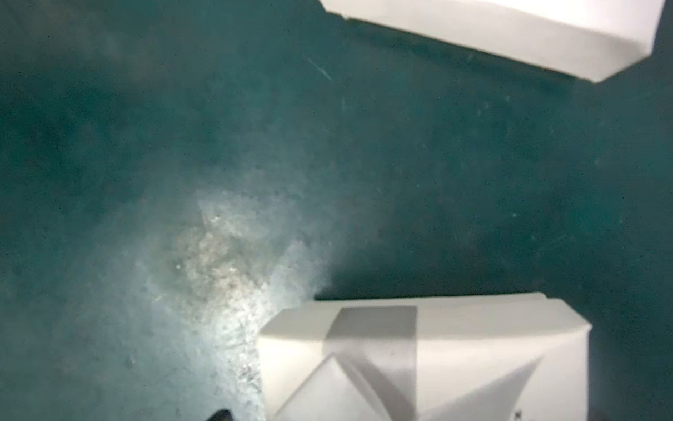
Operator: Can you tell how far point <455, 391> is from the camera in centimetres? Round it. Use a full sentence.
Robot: By my estimate, point <455, 391> is 7 cm from the camera.
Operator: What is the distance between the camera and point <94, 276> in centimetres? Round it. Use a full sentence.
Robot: The estimated depth of point <94, 276> from the camera is 14 cm.
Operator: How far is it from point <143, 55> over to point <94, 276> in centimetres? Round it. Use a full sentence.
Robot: The distance separating point <143, 55> and point <94, 276> is roughly 7 cm.
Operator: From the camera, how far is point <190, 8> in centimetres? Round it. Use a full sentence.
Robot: Point <190, 8> is at a depth of 13 cm.
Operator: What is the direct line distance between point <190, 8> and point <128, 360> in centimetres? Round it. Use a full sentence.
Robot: A straight line from point <190, 8> to point <128, 360> would be 11 cm long.
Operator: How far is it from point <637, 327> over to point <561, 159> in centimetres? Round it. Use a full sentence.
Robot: Point <637, 327> and point <561, 159> sit about 5 cm from each other.
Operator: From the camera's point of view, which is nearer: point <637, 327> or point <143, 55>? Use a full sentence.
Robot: From the camera's viewpoint, the closer of point <637, 327> and point <143, 55> is point <637, 327>.
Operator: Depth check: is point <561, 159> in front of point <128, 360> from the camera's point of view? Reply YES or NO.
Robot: YES.
